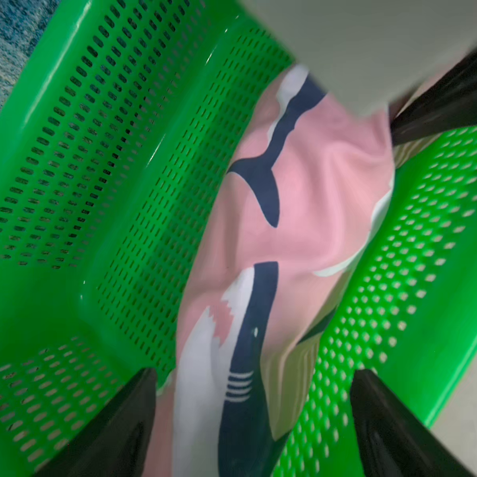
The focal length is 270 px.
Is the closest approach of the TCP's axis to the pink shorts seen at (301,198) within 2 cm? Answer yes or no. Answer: No
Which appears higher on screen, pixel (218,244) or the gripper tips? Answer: Pixel (218,244)
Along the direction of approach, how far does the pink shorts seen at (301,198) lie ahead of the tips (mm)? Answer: Approximately 39 mm
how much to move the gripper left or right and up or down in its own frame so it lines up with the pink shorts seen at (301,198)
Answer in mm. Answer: 16 mm right, 51 mm up
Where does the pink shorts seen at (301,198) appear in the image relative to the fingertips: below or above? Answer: Above
